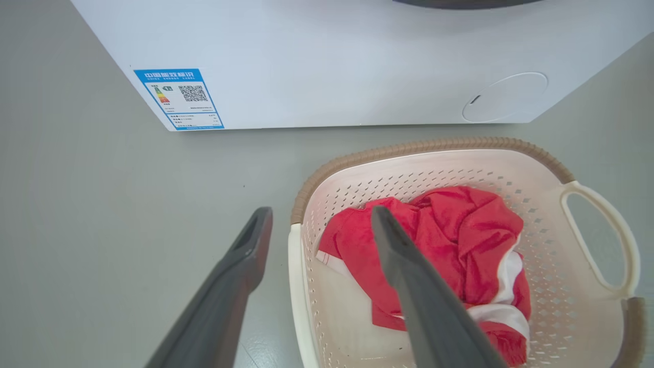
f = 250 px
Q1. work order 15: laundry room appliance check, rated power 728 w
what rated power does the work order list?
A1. 728 w

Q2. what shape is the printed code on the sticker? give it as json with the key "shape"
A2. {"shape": "square"}

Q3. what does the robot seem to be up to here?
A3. doing the laundry

Q4. Let me know the depth of the washer at 332,61. A rough figure will do.
A4. About 11 inches

Q5. Compare point 83,75 with point 555,346: which one is closer to the camera?
A5. Point 555,346

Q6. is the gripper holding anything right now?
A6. no, the gripper's jaws are open and not holding anything.

